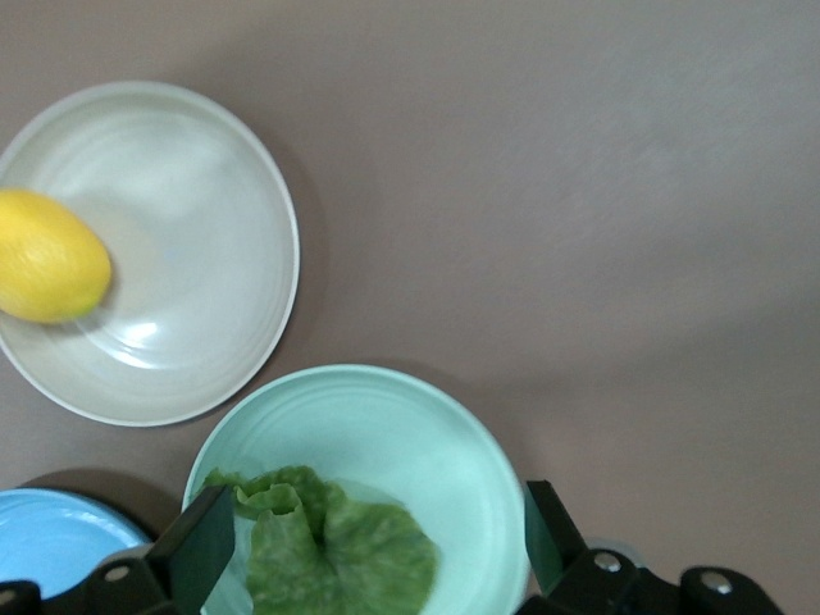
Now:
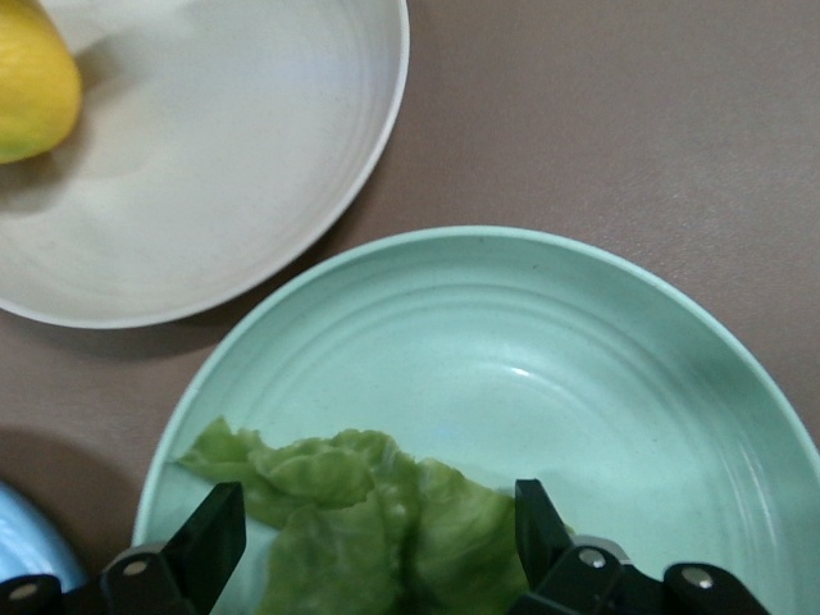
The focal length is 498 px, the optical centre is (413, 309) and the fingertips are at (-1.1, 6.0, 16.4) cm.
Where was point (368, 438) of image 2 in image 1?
[298, 471]
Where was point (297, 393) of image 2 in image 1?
[258, 446]
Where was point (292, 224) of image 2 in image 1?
[245, 345]
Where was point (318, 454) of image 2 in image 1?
[269, 490]
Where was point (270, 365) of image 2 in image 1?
[241, 435]
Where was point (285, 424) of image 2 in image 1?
[253, 464]
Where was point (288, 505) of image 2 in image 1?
[257, 511]
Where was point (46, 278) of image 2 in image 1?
[102, 388]
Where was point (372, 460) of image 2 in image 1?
[301, 481]
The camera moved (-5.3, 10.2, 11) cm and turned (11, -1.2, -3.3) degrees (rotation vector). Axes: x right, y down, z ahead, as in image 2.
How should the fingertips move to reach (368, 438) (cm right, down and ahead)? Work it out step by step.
Same point in image 1: (298, 471)
Lens distortion: small
With the camera's turn undone = (298, 471) rotated by (-11, 1.2, 3.3) degrees = (287, 577)
Parallax in y = 577 − 438 = 139 px
Pixels from centre = 577 − 309 = 268 px
Depth = (focal length × move down − pixels from centre × move ahead) ÷ parallax = (498 × 10.2 − 268 × 11) ÷ 139 = (5079.6 − 2948) ÷ 139 = 2131.6 ÷ 139 = 15.3 cm
Right of the camera = (x − centre x) × depth ÷ focal length = (368 − 413) × 15.3 ÷ 498 = -1.4 cm
Down from the camera = (y − centre y) × depth ÷ focal length = (438 − 309) × 15.3 ÷ 498 = 4.0 cm
From the fingertips = (right, down, depth) − fingertips = (-1.4, 4.0, 15.3) − (-1.1, 6.0, 16.4) = (-0.3, -2.0, -1.1) cm
If I closed now, would that point be between the fingertips? no
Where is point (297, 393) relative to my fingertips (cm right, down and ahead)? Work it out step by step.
Same point in image 1: (258, 446)
Lens distortion: small
With the camera's turn undone = (258, 446) rotated by (-11, 1.2, 3.3) degrees = (247, 545)
Parallax in y = 545 − 393 = 152 px
Pixels from centre = 545 − 309 = 236 px
Depth = (focal length × move down − pixels from centre × move ahead) ÷ parallax = (498 × 10.2 − 236 × 11) ÷ 152 = (5079.6 − 2596) ÷ 152 = 2483.6 ÷ 152 = 16.3 cm
Right of the camera = (x − centre x) × depth ÷ focal length = (297 − 413) × 16.3 ÷ 498 = -3.8 cm
Down from the camera = (y − centre y) × depth ÷ focal length = (393 − 309) × 16.3 ÷ 498 = 2.7 cm
From the fingertips = (right, down, depth) − fingertips = (-3.8, 2.7, 16.3) − (-1.1, 6.0, 16.4) = (-2.7, -3.3, -0.1) cm
If I closed now, would that point be between the fingertips? no
